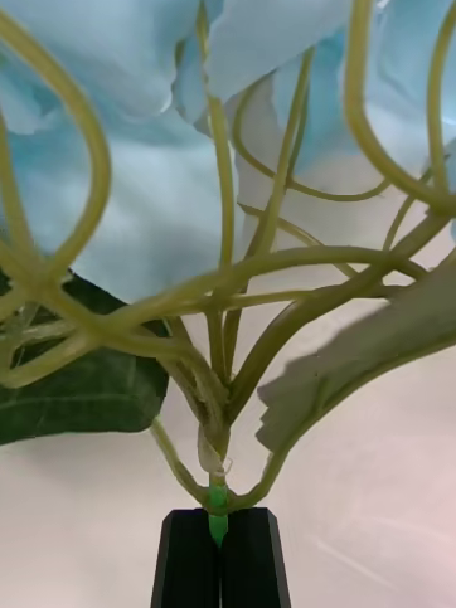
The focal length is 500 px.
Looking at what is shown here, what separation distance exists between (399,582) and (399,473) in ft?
0.134

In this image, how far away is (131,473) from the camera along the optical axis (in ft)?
0.545

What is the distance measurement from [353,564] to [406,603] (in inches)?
0.94

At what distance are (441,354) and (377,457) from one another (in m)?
0.039

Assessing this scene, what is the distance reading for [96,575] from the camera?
176 millimetres

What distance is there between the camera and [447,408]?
0.158 m

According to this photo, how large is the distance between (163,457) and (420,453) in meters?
0.083

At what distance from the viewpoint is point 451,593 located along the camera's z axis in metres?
0.174

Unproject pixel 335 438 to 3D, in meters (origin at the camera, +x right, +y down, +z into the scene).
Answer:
(0.034, 0.043, 0.161)

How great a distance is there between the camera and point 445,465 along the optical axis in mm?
163

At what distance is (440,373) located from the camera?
0.155m

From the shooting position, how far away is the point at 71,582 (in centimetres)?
17.7

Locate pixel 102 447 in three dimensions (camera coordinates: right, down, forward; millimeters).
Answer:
(-41, 47, 164)

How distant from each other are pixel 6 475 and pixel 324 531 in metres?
0.108

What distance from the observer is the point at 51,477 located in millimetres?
167

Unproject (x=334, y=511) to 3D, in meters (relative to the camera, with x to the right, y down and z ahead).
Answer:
(0.035, 0.068, 0.168)

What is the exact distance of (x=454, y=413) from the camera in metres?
0.158

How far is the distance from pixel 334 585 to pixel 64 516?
95mm
